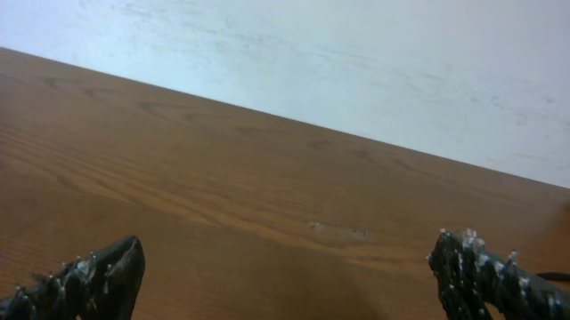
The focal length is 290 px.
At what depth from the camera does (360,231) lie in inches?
14.18

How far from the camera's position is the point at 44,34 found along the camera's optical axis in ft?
2.040

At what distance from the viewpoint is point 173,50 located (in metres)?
0.597

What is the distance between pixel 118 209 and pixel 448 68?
586mm

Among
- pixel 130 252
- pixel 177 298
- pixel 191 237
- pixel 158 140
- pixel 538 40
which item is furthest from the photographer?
pixel 538 40

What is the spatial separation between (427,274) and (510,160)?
44.2 centimetres

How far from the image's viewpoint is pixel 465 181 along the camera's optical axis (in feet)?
1.705

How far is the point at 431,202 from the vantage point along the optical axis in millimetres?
443

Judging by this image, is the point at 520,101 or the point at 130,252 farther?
the point at 520,101

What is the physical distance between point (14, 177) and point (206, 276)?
25.9cm

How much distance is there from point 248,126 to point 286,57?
0.160 m

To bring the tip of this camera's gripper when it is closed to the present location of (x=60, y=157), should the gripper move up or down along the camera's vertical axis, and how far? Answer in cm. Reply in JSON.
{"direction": "up", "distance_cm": 3.6}

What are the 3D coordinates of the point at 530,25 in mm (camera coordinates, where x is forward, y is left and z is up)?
(489, -423, 228)

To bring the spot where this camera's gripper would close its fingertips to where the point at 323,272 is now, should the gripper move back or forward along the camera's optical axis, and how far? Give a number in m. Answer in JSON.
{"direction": "forward", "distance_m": 0.204}

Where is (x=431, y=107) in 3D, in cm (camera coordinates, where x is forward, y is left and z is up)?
(57.6, -29.9, 10.4)

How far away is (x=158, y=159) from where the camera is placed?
0.407m

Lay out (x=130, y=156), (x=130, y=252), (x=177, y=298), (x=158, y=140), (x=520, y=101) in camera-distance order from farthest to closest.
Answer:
(x=520, y=101) > (x=158, y=140) > (x=130, y=156) > (x=177, y=298) > (x=130, y=252)

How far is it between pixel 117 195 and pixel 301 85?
398mm

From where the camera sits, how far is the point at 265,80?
600 millimetres

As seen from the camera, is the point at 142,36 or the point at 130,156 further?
the point at 142,36

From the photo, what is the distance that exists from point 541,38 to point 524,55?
0.107 feet

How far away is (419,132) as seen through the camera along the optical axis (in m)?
0.604

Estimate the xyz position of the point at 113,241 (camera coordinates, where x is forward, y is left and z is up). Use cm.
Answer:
(28.3, 16.7, -8.2)

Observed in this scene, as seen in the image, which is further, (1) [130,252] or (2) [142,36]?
(2) [142,36]

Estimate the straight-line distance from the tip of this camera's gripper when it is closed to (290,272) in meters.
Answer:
0.212

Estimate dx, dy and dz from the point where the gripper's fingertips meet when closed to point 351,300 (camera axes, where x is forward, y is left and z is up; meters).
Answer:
(0.182, -0.067, -0.102)

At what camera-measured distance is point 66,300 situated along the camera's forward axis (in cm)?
6.3
